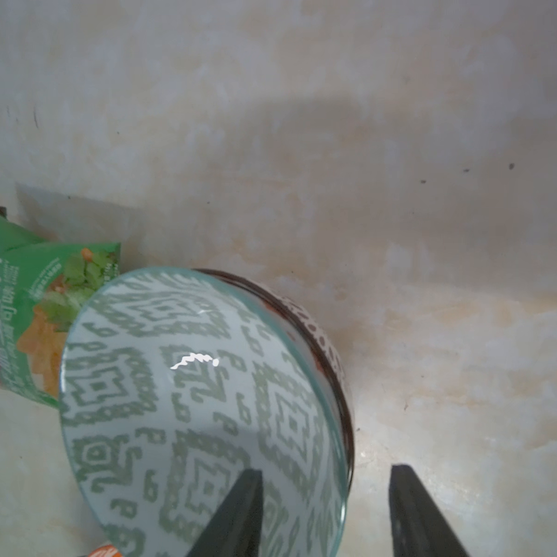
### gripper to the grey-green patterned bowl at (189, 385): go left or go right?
To line up with the grey-green patterned bowl at (189, 385), the gripper must shift left.

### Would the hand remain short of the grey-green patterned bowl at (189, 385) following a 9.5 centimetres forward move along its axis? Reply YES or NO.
NO

